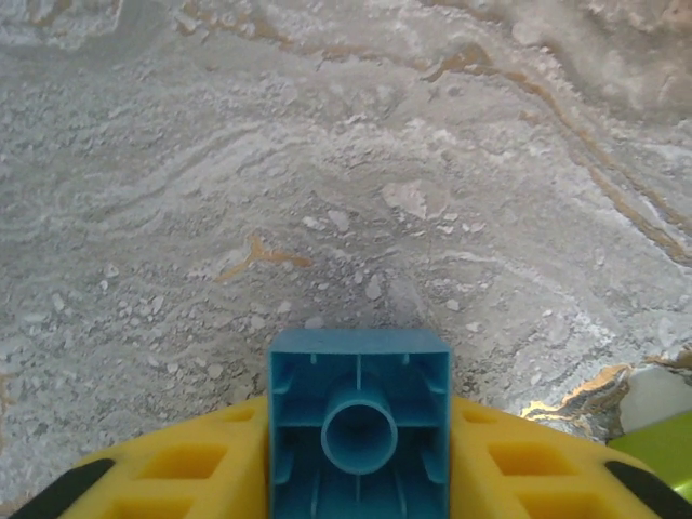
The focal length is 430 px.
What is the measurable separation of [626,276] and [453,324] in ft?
0.137

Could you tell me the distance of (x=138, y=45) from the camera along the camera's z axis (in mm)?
93

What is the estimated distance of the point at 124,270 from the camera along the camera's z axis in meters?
0.094

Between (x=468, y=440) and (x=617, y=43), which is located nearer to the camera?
(x=468, y=440)

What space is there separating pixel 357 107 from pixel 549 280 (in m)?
0.059

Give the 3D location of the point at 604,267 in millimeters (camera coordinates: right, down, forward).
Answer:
(58, 2, 97)

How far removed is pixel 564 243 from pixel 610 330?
0.075 feet

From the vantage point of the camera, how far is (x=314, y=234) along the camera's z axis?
0.095 metres

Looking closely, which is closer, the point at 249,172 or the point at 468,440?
the point at 468,440

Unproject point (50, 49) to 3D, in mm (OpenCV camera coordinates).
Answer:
(-66, -47, 93)

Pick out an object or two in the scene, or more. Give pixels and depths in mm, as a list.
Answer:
- tabletop [324,161]: 95 mm
- blue brick [360,417]: 80 mm

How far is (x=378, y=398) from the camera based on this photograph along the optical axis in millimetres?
73

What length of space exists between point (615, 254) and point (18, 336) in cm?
13.7

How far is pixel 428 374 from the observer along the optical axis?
0.077 metres

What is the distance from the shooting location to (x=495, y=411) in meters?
0.080

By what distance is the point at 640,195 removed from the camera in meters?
0.096

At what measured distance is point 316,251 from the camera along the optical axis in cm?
9.5

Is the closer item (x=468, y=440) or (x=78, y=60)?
(x=468, y=440)
